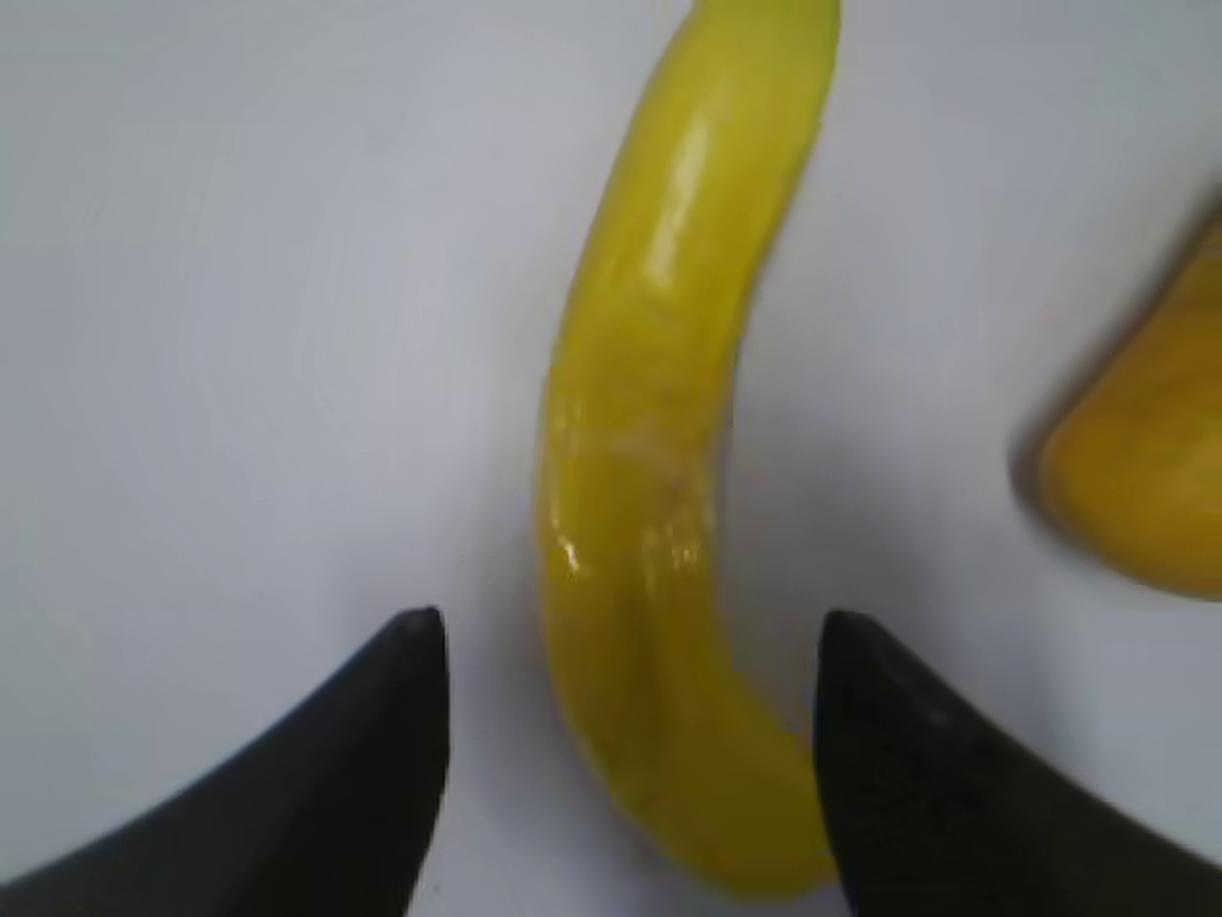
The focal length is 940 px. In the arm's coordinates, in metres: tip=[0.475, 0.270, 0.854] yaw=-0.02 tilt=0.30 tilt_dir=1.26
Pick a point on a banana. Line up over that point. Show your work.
Banana: at (659, 478)
Going straight down, the gripper lands at: (605, 593)
Error right in the picture ≈ 0.010 m
Error up in the picture ≈ 0.019 m
Picture right, in the arm's axes = (cos(yaw), sin(yaw)) = (cos(-0.02), sin(-0.02)) = (1.000, -0.020)
Picture up, in the arm's axes = (-sin(yaw), cos(yaw)) = (0.020, 1.000)
Move = error right × picture right + error up × picture up = 0.010 × (1.000, -0.020) + 0.019 × (0.020, 1.000) = (0.010, 0.019) m
Goal = tip + move = (0.475, 0.270) + (0.010, 0.019) = (0.485, 0.289) m
Distance to move = √(0.010² + 0.019²) = 0.021 m
Lined up before the move (within 0.02 m)? 0.021 ≥ 0.02, so no
